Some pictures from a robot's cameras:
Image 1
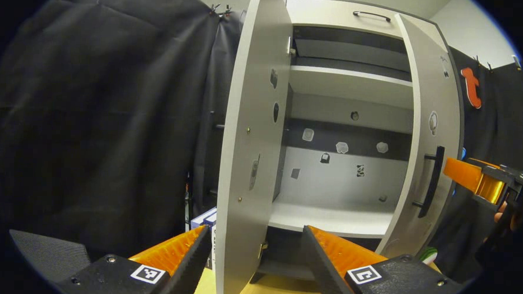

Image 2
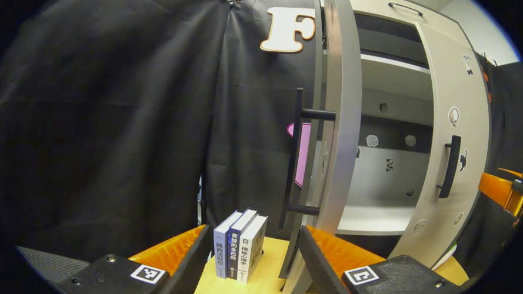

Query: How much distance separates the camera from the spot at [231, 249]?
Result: ~46.3 cm
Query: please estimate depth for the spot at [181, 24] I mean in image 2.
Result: ~47.5 cm
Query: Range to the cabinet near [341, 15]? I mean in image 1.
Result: ~36.3 cm
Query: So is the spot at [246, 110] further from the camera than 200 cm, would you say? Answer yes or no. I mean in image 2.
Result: no
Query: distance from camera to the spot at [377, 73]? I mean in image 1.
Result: ~58.1 cm
